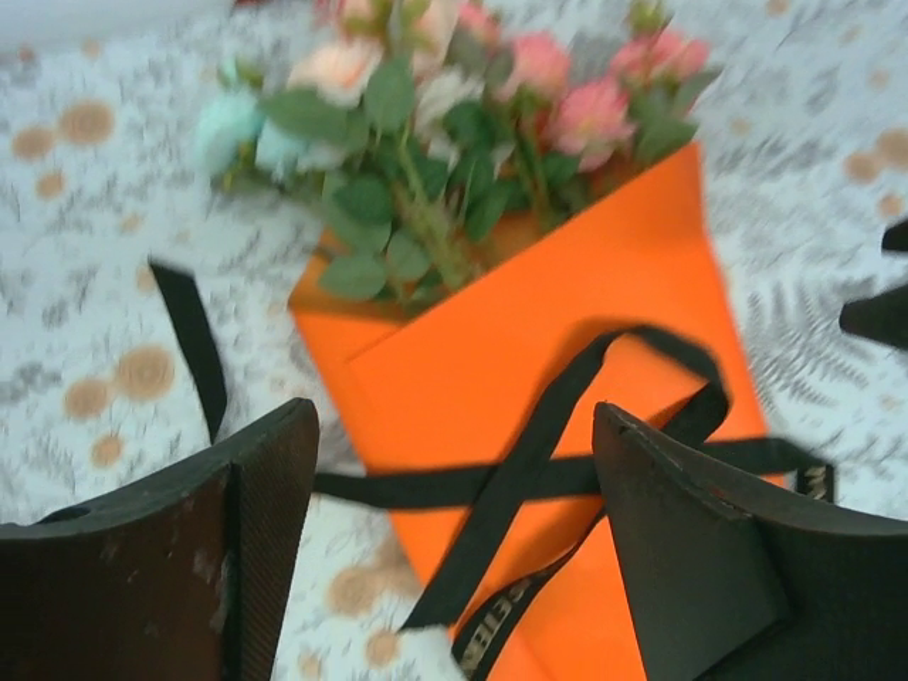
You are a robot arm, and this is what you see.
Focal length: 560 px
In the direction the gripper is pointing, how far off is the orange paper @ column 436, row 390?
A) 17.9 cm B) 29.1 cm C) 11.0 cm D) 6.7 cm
C
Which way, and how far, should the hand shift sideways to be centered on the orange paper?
1.0 cm left
